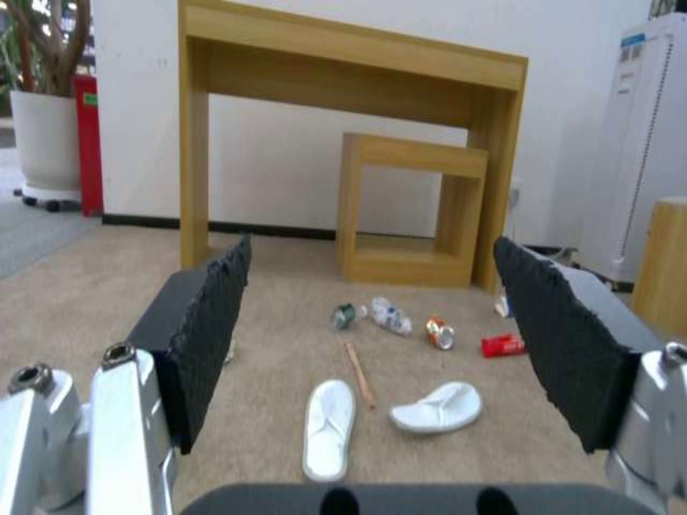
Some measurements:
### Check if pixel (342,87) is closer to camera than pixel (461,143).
yes

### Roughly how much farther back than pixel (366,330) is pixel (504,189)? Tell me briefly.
0.36 m, approximately.

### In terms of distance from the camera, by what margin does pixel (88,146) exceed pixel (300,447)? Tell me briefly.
Around 1.15 m deeper.

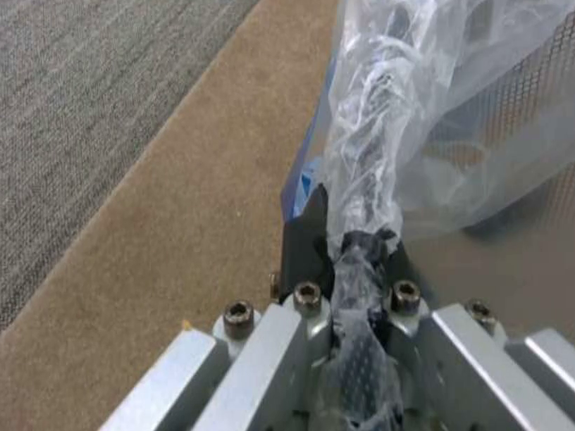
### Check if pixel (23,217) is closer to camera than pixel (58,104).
yes

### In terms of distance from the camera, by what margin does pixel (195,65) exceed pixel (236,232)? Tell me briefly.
Around 0.11 m deeper.

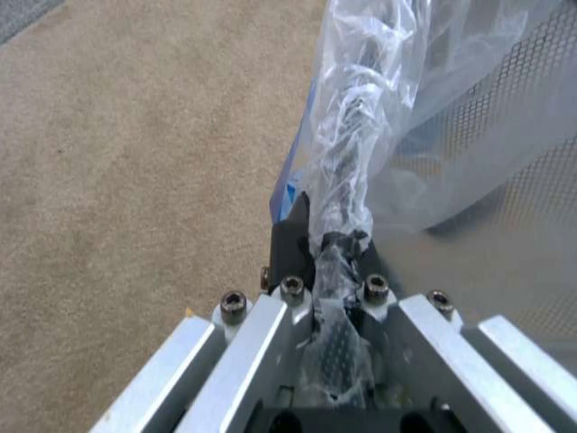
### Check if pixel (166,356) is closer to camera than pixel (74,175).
yes

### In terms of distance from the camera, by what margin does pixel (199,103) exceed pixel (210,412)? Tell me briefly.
Around 0.52 m deeper.

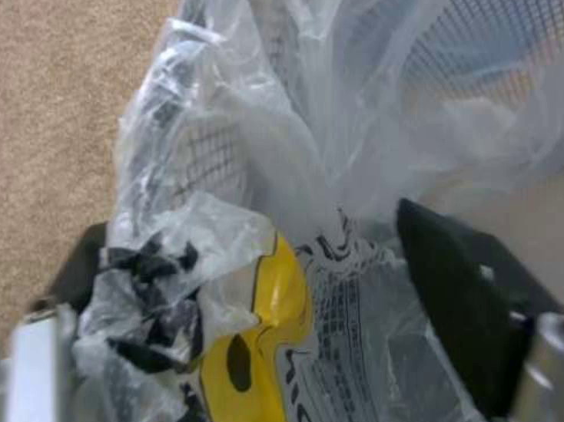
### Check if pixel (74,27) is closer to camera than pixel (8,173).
no

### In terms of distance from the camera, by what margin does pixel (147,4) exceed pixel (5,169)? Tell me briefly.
Around 0.07 m deeper.

